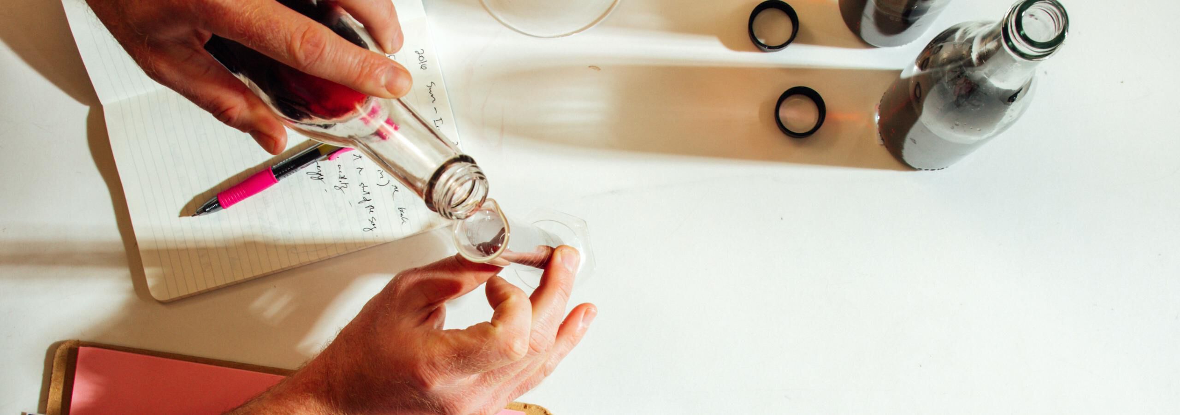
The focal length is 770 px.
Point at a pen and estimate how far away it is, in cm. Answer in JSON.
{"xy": [269, 177], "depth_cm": 56.1}
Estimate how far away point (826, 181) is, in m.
0.552
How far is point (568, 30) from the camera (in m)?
0.577
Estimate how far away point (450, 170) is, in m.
0.397
